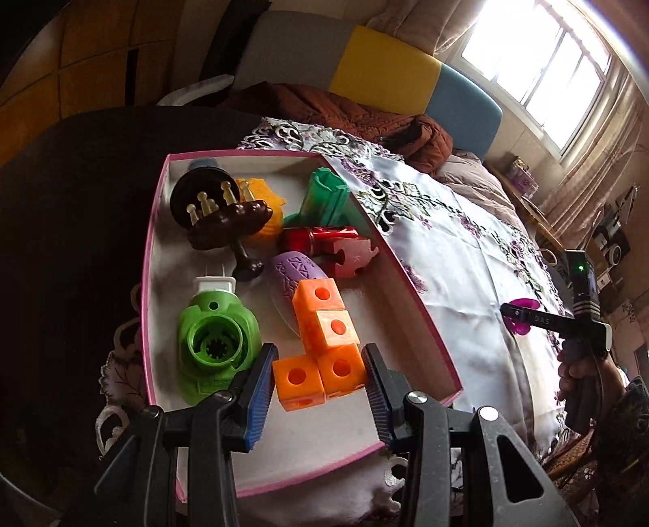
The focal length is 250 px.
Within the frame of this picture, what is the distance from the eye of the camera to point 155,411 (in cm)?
6.4

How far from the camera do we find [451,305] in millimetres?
242

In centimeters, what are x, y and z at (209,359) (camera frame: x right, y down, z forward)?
(-5.3, 3.7, 10.9)

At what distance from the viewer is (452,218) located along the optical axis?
385 millimetres

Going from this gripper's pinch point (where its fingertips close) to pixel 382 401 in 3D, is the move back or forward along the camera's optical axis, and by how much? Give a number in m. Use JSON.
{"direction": "back", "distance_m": 0.051}

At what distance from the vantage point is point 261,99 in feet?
2.001

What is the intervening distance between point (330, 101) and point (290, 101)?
167 millimetres

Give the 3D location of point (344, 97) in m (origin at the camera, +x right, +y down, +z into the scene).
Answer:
(0.089, -0.654, 0.697)

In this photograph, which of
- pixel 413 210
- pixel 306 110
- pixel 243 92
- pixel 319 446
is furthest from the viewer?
pixel 243 92

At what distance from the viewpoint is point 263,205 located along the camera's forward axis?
0.158m

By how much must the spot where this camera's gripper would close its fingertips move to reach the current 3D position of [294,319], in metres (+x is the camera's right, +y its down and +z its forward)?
(-0.015, -0.012, 0.025)

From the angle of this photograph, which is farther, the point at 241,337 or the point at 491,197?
the point at 491,197

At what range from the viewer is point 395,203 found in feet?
1.088

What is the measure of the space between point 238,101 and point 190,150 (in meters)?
0.539

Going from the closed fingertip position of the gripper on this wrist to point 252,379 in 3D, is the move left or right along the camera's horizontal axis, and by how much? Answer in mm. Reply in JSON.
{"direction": "left", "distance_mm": 25}

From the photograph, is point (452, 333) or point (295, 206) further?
point (295, 206)

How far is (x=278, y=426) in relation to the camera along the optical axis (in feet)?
0.427

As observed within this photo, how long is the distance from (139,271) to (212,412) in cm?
15.0

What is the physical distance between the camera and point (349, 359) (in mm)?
103

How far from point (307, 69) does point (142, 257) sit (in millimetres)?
927

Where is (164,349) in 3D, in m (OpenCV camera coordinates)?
(-0.099, 0.042, 0.134)

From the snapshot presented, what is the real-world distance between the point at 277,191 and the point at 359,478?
0.901 ft

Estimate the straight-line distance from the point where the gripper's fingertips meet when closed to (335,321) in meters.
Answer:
0.026

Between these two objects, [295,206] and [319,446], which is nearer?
[319,446]

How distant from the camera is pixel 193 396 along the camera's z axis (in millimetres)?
103

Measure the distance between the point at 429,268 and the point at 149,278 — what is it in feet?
0.890

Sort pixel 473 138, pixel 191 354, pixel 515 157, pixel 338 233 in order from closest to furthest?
pixel 191 354 → pixel 338 233 → pixel 473 138 → pixel 515 157
